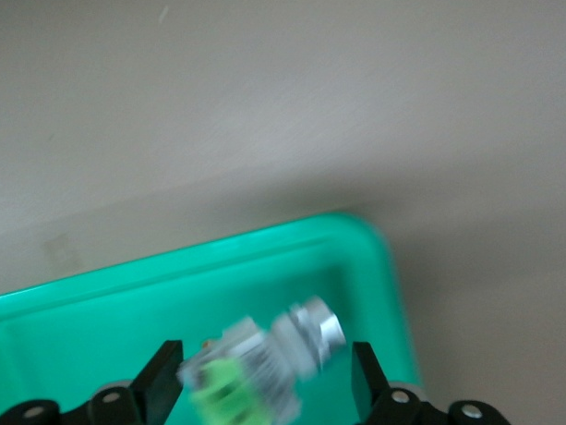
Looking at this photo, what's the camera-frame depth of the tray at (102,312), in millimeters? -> The camera is 276 mm from the tray at (102,312).
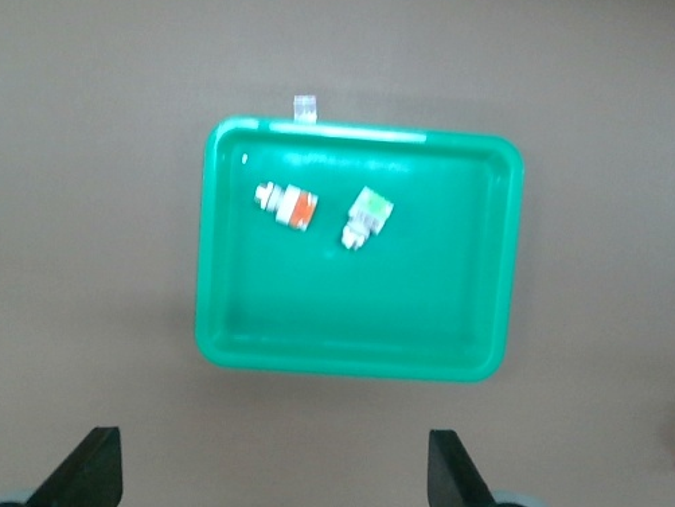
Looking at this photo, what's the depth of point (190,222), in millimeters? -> The camera is 558 mm from point (190,222).
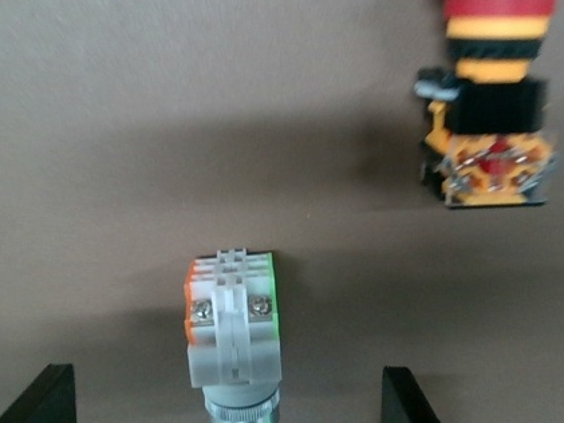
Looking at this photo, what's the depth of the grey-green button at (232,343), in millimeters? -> The camera is 164 mm from the grey-green button at (232,343).
